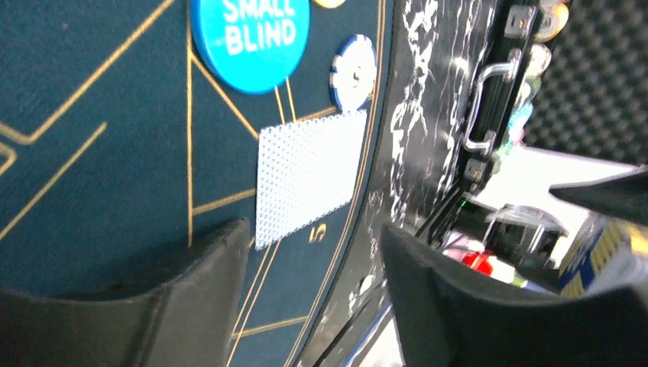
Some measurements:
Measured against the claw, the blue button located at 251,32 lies left.
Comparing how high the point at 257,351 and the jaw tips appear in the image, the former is lower.
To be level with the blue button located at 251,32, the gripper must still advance 3 centimetres.
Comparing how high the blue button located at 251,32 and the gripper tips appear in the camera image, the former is higher.
